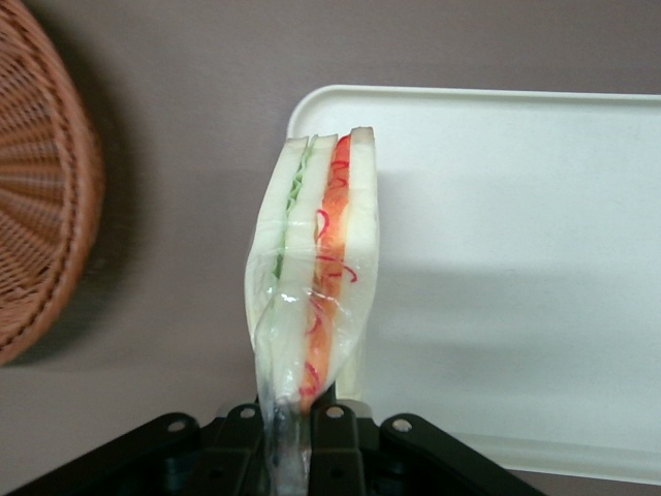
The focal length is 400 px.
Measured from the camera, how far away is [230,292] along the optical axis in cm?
30.6

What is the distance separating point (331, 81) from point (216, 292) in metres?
0.18

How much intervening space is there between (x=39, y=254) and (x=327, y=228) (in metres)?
0.26

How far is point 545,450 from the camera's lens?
0.981 feet

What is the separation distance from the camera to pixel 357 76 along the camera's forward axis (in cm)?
27.6

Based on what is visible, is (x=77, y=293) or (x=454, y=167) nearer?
(x=454, y=167)

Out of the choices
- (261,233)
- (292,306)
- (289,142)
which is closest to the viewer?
(292,306)

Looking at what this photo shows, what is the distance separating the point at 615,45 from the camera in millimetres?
258

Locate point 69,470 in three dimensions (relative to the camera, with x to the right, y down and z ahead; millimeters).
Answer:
(-61, 51, 93)

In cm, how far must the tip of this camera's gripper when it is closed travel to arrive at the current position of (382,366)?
15.0

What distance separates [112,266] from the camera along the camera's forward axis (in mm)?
310

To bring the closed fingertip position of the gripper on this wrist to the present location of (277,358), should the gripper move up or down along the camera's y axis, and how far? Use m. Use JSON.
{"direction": "up", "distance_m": 0.019}

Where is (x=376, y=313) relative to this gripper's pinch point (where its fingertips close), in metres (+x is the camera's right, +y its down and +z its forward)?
(0.044, -0.008, 0.132)

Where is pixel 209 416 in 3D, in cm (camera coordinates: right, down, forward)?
(-10.1, 13.3, 32.3)

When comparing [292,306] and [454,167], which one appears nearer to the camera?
[292,306]

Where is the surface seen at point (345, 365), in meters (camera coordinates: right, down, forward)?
(0.004, 0.037, 0.132)

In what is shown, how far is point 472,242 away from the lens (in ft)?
0.93

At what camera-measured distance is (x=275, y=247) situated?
15.1cm

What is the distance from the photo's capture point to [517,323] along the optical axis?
288 millimetres

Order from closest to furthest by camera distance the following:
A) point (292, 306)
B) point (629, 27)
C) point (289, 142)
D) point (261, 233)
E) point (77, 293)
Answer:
point (292, 306) < point (261, 233) < point (289, 142) < point (629, 27) < point (77, 293)

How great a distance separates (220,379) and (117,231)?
140 millimetres

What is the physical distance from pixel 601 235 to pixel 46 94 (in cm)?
36.4

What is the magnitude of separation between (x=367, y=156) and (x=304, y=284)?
0.07 metres

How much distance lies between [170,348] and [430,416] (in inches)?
8.22

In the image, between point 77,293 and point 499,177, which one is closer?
point 499,177

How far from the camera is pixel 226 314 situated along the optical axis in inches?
12.16

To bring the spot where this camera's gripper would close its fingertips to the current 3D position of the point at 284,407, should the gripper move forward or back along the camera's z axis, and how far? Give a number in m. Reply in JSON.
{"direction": "back", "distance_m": 0.042}
